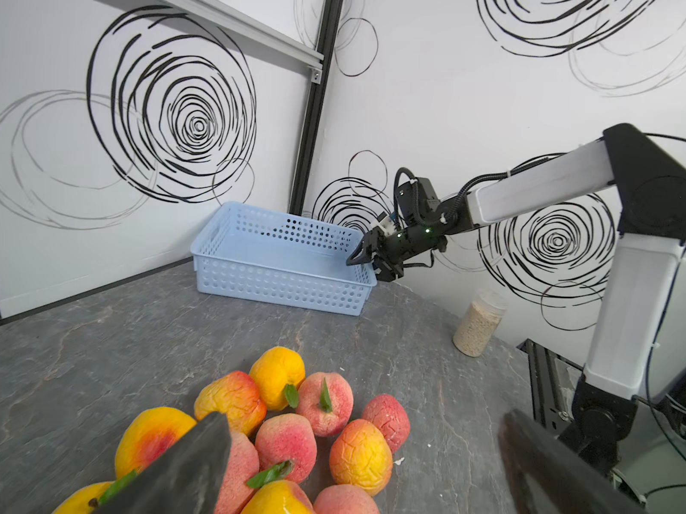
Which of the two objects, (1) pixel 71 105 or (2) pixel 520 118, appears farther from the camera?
(2) pixel 520 118

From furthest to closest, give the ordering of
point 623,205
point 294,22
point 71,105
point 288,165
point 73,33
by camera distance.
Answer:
1. point 288,165
2. point 294,22
3. point 71,105
4. point 73,33
5. point 623,205

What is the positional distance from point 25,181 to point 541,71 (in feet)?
2.836

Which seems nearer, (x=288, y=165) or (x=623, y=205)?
(x=623, y=205)

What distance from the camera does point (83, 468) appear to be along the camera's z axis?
0.297 meters

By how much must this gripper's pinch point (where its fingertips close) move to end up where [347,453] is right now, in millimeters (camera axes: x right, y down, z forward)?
(-2, 149, 218)

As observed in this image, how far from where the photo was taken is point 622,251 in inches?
13.02

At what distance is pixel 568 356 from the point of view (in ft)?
2.168

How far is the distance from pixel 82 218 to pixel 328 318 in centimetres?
42.7

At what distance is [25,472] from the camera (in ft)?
0.939

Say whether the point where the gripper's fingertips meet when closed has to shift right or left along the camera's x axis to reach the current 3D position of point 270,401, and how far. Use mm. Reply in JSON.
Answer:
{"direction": "left", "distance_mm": 95}

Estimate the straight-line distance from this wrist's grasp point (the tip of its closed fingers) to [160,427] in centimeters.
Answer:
27.3

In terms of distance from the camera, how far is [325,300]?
57.4cm

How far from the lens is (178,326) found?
466 mm

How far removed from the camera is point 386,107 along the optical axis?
0.717 meters

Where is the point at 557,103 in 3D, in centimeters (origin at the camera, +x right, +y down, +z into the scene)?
(43.1, -28.8, 55.1)

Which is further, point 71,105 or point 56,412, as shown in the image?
point 71,105

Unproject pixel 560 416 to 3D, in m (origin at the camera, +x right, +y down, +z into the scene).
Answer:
(0.389, 0.268, 0.486)

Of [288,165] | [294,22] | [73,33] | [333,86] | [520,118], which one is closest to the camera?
[73,33]

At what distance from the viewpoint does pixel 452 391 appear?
0.495 m

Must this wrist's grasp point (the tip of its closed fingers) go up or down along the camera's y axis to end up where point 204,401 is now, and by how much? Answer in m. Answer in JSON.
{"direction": "down", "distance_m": 0.095}

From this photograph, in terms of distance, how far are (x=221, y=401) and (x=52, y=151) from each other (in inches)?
15.83

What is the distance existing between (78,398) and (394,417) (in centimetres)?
36.7

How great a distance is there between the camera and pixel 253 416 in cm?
32.8

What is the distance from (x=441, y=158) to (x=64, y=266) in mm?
741

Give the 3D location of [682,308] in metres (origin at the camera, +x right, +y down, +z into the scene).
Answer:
(0.693, 0.099, 0.539)

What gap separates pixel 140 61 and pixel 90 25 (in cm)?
6.6
